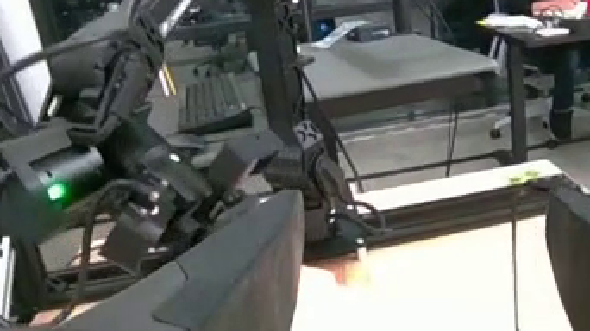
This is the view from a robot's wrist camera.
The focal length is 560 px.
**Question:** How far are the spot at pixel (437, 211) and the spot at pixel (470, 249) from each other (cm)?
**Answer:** I get 10.3 cm.

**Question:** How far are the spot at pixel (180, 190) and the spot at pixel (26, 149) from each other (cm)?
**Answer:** I get 11.1 cm.

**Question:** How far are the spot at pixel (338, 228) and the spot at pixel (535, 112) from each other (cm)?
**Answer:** I get 314.5 cm.

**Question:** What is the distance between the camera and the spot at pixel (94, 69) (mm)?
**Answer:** 466 mm from the camera.

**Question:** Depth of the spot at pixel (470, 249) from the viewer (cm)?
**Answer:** Depth: 70.9 cm.

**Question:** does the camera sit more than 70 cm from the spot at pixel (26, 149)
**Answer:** No.

